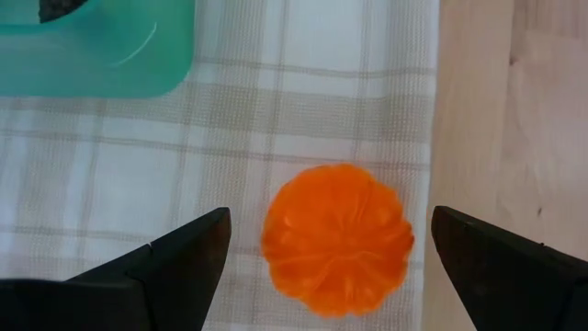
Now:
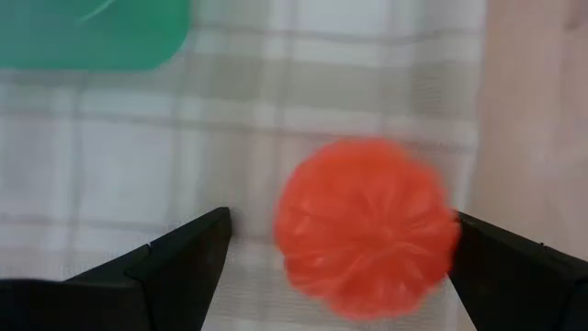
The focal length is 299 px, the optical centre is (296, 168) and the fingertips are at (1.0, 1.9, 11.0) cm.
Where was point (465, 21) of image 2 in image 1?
[422, 61]
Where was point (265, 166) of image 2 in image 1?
[256, 185]
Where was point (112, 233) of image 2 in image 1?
[117, 243]
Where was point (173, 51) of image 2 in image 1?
[177, 82]
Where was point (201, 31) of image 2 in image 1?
[202, 64]
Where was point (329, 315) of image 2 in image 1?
[311, 318]
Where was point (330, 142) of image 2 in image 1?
[312, 164]
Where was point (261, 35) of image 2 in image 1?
[254, 69]
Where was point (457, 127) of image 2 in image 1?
[417, 152]
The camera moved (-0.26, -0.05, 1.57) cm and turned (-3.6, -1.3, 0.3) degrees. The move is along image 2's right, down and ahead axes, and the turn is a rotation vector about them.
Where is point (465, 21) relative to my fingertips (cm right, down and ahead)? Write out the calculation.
Match in image 1: (422, 61)
Lens distortion: small
Without the rotation = (422, 61) rotated by (3.6, 1.3, -0.3) degrees = (433, 37)
Parallax in x = 433 − 465 = -32 px
Pixels from centre = 433 − 296 = 137 px
Depth = (focal length × move right − pixels from centre × move ahead) ÷ parallax = (299 × (-0.26) − 137 × 1.57) ÷ (-32) = (-77.74 − 215.09) ÷ (-32) = -292.83 ÷ (-32) = 9.2 cm
Right of the camera = (x − centre x) × depth ÷ focal length = (465 − 296) × 9.2 ÷ 299 = 5.2 cm
Down from the camera = (y − centre y) × depth ÷ focal length = (21 − 168) × 9.2 ÷ 299 = -4.5 cm
Offset = (right, down, depth) − fingertips = (5.2, -4.5, 9.2) − (1.0, 1.9, 11.0) = (4.2, -6.4, -1.8) cm
Between the fingers? no
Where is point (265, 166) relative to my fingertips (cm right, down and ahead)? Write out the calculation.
Match in image 1: (256, 185)
Lens distortion: small
Without the rotation = (256, 185) rotated by (3.6, 1.3, -0.3) degrees = (263, 166)
Parallax in x = 263 − 265 = -2 px, too small to triangulate
Depth ≈ 10.6 cm
Right of the camera = (x − centre x) × depth ÷ focal length = (265 − 296) × 10.6 ÷ 299 = -1.1 cm
Down from the camera = (y − centre y) × depth ÷ focal length = (166 − 168) × 10.6 ÷ 299 = -0.1 cm
Offset = (right, down, depth) − fingertips = (-1.1, -0.1, 10.6) − (1.0, 1.9, 11.0) = (-2.1, -2.0, -0.4) cm
Between the fingers? no
